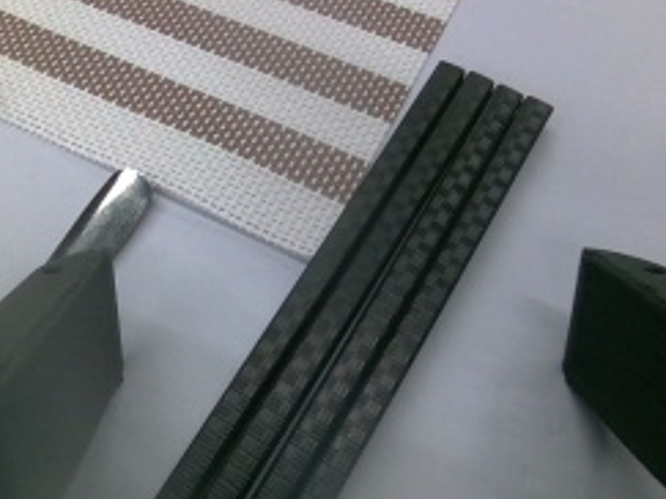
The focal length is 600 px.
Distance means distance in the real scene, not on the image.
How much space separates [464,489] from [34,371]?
0.07 meters

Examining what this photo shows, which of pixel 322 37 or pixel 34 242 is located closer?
pixel 34 242

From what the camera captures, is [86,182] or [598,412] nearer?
[598,412]

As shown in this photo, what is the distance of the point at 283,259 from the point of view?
4.37 inches

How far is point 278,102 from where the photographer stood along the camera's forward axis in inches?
5.05

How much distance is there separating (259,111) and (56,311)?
0.07m

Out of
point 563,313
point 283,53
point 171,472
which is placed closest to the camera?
point 171,472

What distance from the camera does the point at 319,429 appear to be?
9.4 centimetres

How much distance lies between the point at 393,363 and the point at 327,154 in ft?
0.15

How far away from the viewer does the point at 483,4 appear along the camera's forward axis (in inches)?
5.76

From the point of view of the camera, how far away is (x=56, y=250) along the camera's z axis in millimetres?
107

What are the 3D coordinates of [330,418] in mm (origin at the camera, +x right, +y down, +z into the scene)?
(-1, 27, 94)

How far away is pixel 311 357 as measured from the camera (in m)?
0.10

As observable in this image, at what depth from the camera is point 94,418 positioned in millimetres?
81

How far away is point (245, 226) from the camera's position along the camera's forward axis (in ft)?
0.37

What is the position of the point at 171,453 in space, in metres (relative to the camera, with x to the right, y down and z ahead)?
(-0.026, 0.033, 0.094)

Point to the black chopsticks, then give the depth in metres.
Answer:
(368, 316), 0.102 metres

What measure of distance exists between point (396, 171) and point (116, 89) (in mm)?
64
